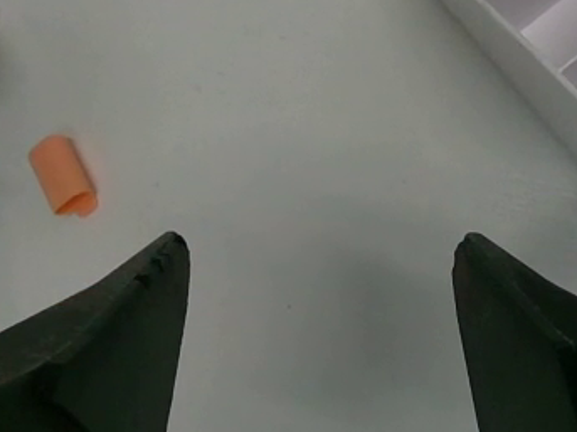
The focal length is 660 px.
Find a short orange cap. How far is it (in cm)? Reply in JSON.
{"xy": [64, 182], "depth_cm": 34.3}
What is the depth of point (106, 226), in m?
0.349
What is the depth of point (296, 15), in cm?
33.3
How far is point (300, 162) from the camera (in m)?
0.320
